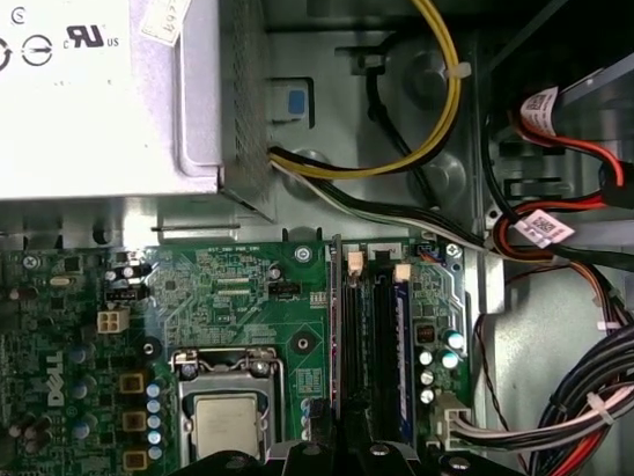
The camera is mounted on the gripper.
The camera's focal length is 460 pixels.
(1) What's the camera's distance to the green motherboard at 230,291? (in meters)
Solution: around 0.223 meters
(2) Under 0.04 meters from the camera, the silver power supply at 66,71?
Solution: no
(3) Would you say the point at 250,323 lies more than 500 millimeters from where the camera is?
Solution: no
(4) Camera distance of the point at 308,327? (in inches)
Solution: around 8.8 inches
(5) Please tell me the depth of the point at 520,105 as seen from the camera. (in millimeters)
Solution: around 181 millimeters
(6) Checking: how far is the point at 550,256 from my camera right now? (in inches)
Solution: around 8.0 inches
